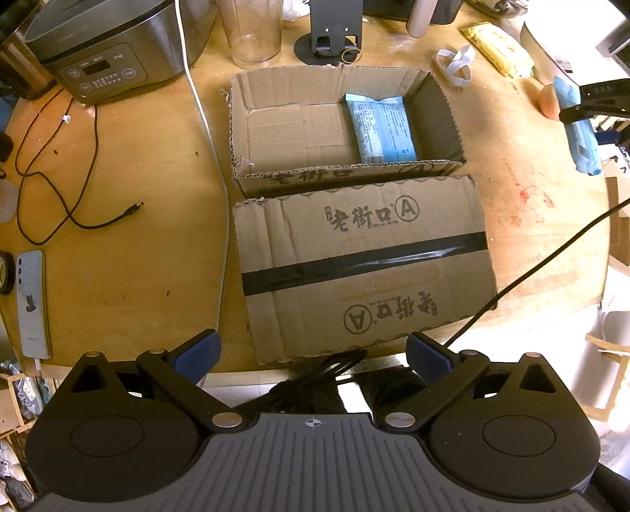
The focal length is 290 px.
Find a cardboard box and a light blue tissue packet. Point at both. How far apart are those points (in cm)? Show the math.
Cardboard box: pixel (340, 269), depth ≈ 22.6 cm
Light blue tissue packet: pixel (381, 125), depth ≈ 30.3 cm
Offset in the image plane ≈ 17.3 cm
Depth offset = 30.3 - 22.6 = 7.7 cm
Distance = √(offset in the image plane² + depth offset²) = √(17.3² + 7.7²) = 18.9 cm
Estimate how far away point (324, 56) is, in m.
0.328
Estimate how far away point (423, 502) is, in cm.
3.5
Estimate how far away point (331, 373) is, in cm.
29.1
